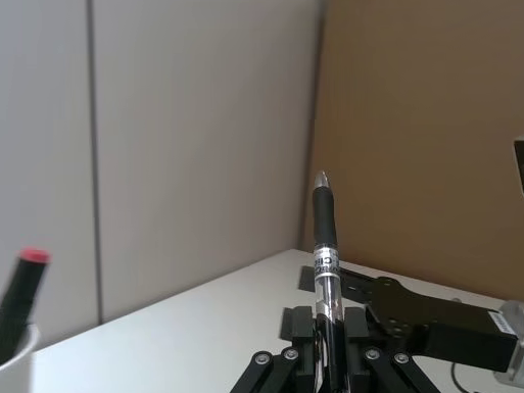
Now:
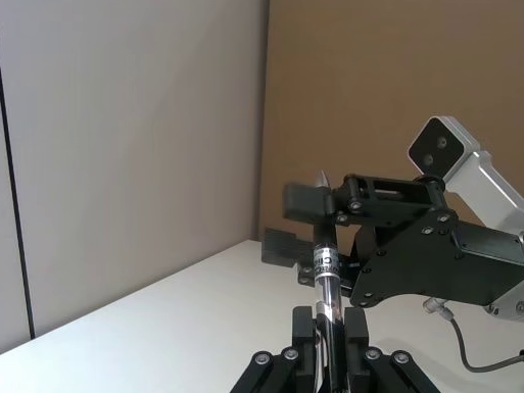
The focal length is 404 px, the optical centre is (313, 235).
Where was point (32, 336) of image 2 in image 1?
[99, 322]
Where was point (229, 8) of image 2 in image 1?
[287, 32]
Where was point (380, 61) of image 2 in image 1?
[428, 82]
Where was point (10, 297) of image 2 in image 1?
[85, 286]
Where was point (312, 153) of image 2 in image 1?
[357, 168]
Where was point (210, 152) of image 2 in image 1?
[262, 164]
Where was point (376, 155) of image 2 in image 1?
[420, 173]
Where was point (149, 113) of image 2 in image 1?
[211, 128]
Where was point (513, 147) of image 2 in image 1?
out of view
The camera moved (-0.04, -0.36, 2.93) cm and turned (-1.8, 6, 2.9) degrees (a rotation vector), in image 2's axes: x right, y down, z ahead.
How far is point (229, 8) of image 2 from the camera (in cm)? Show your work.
In image 1: (287, 32)
Lens distortion: small
With the camera's turn undone = (287, 32) rotated by (1.8, -6, -2.9) degrees = (232, 16)
Disparity in y = 16 − 8 = 8 px, too small to triangulate
Depth by eye ≈ 61.7 cm
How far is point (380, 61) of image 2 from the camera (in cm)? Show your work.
In image 1: (428, 82)
Lens distortion: small
With the camera's turn undone = (428, 82) rotated by (1.8, -6, -2.9) degrees = (377, 66)
Disparity in y = 66 − 61 = 5 px, too small to triangulate
Depth by eye ≈ 65.7 cm
